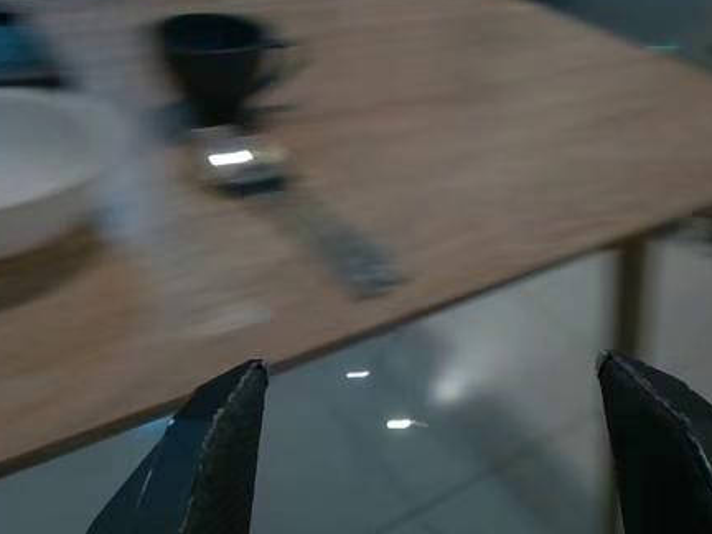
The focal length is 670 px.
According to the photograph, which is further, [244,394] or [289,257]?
[289,257]

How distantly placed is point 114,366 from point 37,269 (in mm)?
89

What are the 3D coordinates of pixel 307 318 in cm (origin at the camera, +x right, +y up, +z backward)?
(-2.3, -2.6, -33.6)

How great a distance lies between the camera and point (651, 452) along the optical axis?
0.09 meters

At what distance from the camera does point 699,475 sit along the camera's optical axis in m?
0.07

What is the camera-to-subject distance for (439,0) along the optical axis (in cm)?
85.4

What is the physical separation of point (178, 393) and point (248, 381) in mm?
201

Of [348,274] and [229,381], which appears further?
[348,274]

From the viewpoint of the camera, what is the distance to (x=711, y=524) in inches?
2.80

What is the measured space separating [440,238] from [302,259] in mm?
83

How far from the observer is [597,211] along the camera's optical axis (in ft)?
1.42

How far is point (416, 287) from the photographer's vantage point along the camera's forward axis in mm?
360

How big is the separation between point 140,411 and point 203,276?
0.10 meters

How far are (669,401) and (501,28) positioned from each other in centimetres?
76.5

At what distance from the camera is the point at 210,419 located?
87 millimetres

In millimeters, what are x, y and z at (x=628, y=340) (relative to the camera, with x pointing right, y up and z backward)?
(295, -79, -726)

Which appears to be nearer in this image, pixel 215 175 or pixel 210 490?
pixel 210 490

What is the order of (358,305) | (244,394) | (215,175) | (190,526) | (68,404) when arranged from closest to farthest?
1. (190,526)
2. (244,394)
3. (68,404)
4. (358,305)
5. (215,175)

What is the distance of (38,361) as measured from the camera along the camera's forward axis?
300 millimetres

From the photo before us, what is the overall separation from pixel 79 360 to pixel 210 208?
139mm

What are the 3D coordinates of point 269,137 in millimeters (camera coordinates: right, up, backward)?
(-61, 93, -501)

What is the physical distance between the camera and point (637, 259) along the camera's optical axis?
0.69 metres

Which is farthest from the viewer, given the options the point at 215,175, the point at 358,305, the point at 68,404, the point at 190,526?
the point at 215,175
